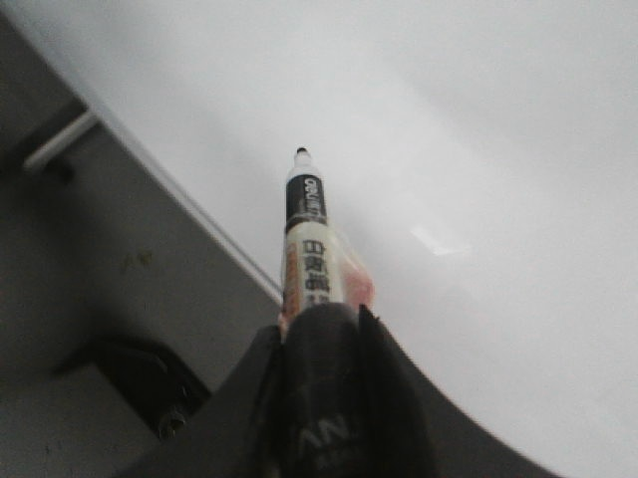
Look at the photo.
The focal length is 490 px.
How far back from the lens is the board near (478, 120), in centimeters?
The board near (478, 120) sits about 28.8 cm away.
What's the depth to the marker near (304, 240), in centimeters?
Its depth is about 13.3 cm.
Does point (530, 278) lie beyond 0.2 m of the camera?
Yes
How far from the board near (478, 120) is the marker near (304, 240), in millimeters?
Best guess: 195 mm.
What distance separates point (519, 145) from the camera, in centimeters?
Somewhere near 28.1 cm.
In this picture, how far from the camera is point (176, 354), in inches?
That's 42.3 in.
